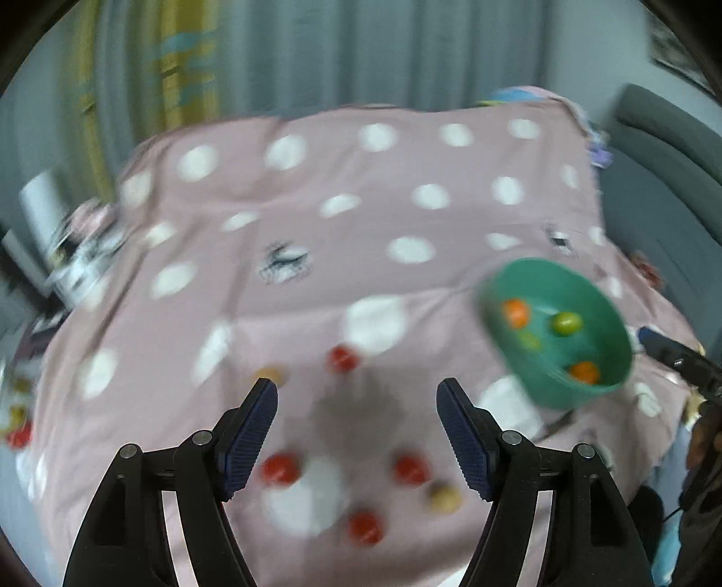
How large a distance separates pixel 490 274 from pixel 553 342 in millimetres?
140

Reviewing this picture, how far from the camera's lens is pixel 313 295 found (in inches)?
13.92

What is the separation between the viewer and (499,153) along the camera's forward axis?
542 mm

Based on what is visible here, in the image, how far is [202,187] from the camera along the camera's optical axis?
47.4cm

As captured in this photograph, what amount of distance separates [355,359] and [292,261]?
201 millimetres

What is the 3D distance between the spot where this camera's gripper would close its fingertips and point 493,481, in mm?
82

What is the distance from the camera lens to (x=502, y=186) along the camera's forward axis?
1.812 ft

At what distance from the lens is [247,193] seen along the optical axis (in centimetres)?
50.9

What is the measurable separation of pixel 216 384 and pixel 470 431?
0.758 feet

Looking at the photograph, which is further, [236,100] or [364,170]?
[236,100]

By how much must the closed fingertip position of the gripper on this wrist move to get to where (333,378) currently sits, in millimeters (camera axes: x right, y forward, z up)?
(-26, 149, -37)

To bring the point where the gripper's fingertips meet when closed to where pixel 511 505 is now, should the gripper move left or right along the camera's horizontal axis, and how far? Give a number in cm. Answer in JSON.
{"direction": "right", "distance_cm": 3.5}

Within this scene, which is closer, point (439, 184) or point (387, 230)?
point (387, 230)

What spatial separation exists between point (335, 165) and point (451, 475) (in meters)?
0.568

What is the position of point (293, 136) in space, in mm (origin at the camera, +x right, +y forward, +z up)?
(-134, 484, 355)

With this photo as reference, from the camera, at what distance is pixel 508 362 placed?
0.255 m

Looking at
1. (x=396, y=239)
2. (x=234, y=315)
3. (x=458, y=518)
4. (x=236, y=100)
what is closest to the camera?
(x=458, y=518)

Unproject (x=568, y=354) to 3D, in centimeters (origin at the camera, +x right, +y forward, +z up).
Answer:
(28.5, 29.6, -6.3)

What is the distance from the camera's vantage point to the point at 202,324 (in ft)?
1.026

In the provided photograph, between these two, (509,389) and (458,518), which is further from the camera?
(509,389)

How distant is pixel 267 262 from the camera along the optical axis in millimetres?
403

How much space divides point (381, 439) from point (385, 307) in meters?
0.148

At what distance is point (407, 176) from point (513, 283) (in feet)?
1.178

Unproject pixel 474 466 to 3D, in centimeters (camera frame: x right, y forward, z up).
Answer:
(3.5, 6.8, -4.7)

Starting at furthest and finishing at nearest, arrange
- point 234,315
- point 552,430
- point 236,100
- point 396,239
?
point 236,100
point 396,239
point 234,315
point 552,430

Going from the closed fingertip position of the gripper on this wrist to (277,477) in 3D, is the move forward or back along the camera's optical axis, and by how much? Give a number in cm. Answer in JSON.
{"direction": "forward", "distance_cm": 5.4}

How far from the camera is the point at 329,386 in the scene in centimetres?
27.2
